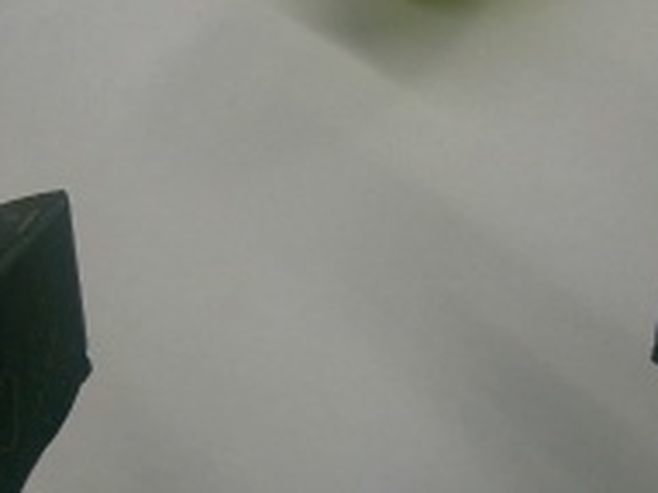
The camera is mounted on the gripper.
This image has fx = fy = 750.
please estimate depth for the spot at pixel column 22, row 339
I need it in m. 0.082 m.
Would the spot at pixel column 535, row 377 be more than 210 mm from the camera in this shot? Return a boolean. False
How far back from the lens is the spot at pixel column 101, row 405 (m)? Roughly 0.176 m from the viewpoint.
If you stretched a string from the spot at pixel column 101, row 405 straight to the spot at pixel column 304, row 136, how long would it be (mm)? Somewhere around 84 mm.
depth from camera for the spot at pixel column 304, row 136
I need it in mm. Roughly 196 mm from the viewpoint.
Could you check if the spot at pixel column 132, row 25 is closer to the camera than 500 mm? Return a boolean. True
